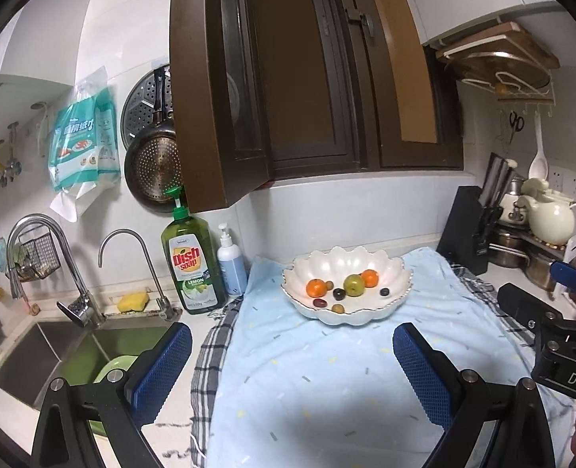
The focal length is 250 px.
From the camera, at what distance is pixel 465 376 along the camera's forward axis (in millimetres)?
57

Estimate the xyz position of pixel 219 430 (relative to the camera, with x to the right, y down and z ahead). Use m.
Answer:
(-0.097, 0.265, 0.243)

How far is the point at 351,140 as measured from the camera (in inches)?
27.98

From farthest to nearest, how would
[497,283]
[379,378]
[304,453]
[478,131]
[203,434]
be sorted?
[478,131]
[497,283]
[379,378]
[203,434]
[304,453]

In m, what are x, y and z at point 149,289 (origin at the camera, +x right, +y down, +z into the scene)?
(-0.410, 0.156, 0.625)

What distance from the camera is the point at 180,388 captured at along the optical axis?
0.32 meters

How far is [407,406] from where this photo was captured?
245 mm

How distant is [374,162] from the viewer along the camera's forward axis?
2.164 ft

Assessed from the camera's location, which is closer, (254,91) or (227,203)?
(227,203)

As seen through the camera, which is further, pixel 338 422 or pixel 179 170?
pixel 179 170

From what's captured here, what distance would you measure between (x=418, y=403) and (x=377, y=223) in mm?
488

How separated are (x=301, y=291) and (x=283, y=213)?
0.642 feet

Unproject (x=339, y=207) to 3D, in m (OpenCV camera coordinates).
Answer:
(0.131, -0.068, 0.621)

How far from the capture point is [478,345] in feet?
0.99

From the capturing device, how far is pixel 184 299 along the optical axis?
20.57 inches

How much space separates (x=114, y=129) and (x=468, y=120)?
107.3 cm

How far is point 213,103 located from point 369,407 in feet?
1.48

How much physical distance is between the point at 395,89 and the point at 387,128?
0.14m

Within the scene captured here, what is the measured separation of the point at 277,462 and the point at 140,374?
10.27 inches

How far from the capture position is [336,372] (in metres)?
0.33

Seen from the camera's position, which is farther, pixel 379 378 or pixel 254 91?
pixel 254 91

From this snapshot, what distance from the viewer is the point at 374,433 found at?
0.715 feet

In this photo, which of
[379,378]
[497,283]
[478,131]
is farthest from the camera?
[478,131]
